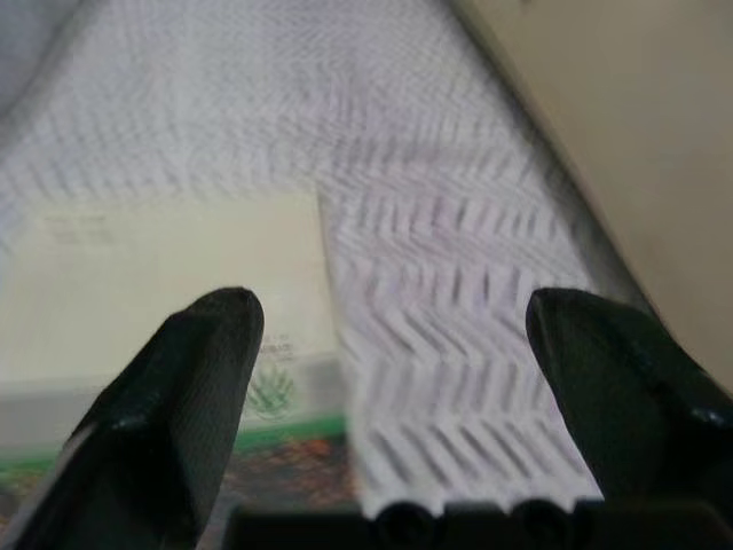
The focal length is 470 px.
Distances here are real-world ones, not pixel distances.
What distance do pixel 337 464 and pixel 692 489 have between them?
169 millimetres

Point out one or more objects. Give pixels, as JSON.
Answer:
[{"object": "book", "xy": [172, 287]}]

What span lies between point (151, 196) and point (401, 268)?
17.3 centimetres

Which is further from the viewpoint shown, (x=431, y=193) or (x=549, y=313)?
(x=431, y=193)

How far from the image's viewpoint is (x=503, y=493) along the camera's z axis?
20.8 centimetres

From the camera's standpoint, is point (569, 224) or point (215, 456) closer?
point (215, 456)

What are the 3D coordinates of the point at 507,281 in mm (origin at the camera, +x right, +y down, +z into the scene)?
(87, 7, 284)

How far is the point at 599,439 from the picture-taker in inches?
3.00

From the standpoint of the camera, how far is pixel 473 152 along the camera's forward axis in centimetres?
36.4

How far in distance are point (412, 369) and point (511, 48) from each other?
29.1 centimetres

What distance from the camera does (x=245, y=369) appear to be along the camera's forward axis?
94 millimetres

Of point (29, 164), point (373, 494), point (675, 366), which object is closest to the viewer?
point (675, 366)

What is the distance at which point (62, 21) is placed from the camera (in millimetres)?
452

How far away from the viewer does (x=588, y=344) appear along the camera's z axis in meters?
0.079

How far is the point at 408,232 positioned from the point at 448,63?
9.39 inches

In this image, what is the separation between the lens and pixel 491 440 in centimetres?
22.2

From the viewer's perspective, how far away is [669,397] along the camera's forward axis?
6.2cm

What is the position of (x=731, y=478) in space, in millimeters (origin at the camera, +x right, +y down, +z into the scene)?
(46, 26, 58)
